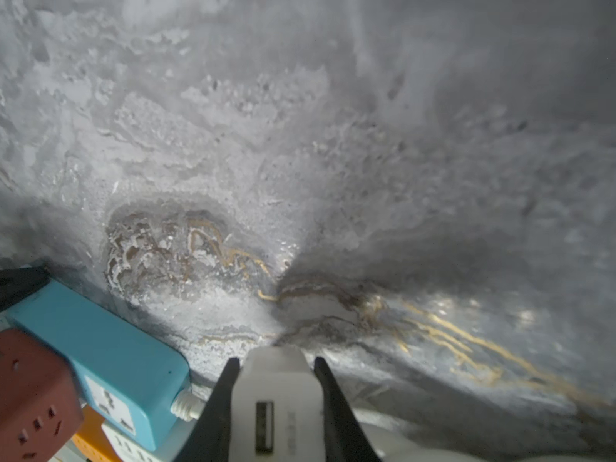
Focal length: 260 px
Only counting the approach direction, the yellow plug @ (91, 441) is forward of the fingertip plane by 6cm.
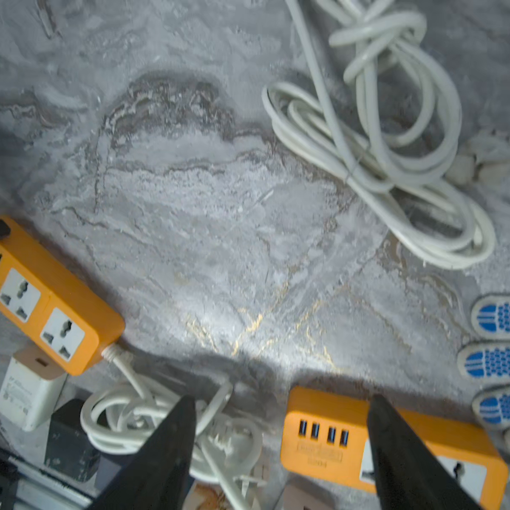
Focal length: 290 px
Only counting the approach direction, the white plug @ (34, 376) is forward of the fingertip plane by 12cm.
